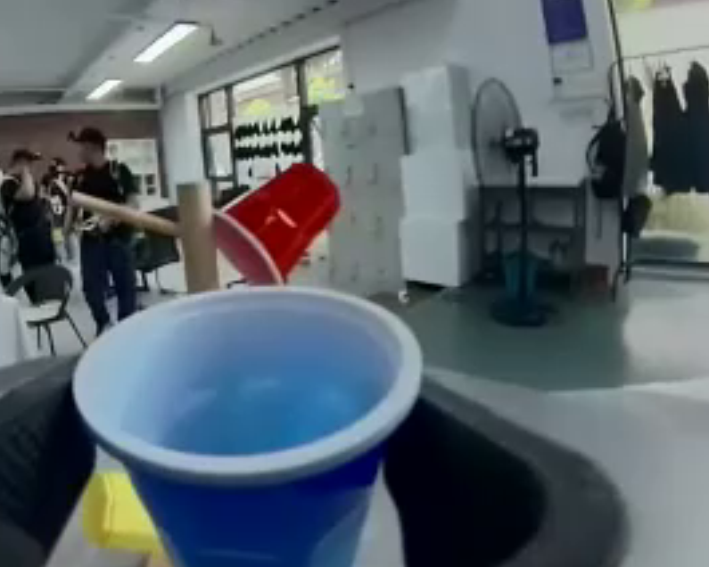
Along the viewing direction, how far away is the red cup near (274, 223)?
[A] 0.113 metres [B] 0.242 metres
[B]
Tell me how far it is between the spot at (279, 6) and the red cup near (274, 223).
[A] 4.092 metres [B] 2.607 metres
[A]
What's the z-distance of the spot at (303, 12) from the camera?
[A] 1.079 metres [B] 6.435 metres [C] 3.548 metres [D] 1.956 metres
[C]
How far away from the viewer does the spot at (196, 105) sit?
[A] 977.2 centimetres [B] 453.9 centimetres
[B]
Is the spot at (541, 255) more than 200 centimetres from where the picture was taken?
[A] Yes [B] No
[A]
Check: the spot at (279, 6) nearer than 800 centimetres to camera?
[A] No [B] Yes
[B]
